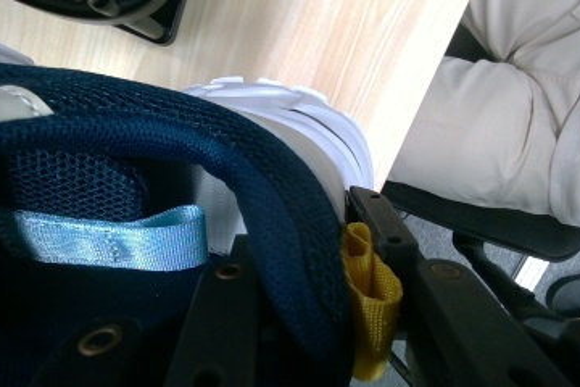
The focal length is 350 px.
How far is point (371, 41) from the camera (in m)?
0.325
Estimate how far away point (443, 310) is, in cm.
6.2
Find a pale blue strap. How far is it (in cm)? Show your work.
Pixel: (158, 244)
Edges: (4, 242), (205, 237)
Size in pixels = √((205 − 4)² + (242 − 237)²) = 201 px
Physical size ≈ 5.1 cm
Depth = focal length × physical size ÷ size in pixels = 350 × 5.1 ÷ 201 = 8.9 cm
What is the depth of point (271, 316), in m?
0.070
